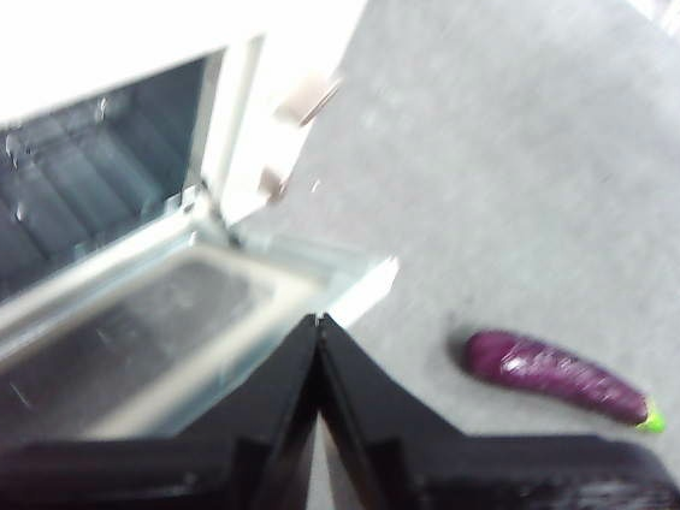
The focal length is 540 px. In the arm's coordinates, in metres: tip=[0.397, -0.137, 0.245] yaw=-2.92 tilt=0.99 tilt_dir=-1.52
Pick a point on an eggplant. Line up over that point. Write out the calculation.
Eggplant: at (507, 359)
Going straight down, the gripper lands at: (215, 505)
Offset right in the picture ≈ 0.192 m
Offset up in the picture ≈ 0.095 m
Picture right, in the arm's axes = (cos(yaw), sin(yaw)) = (cos(-2.92), sin(-2.92)) = (-0.976, -0.220)
Picture up, in the arm's axes = (-sin(yaw), cos(yaw)) = (0.220, -0.976)
Move = offset right × picture right + offset up × picture up = 0.192 × (-0.976, -0.220) + 0.095 × (0.220, -0.976) = (-0.166, -0.135) m
Goal = tip + move = (0.397, -0.137) + (-0.166, -0.135) = (0.231, -0.272) m
Length of the move = √((-0.166)² + (-0.135)²) = 0.214 m
Already lined up (within 0.02 m)? 0.214 ≥ 0.02, so no
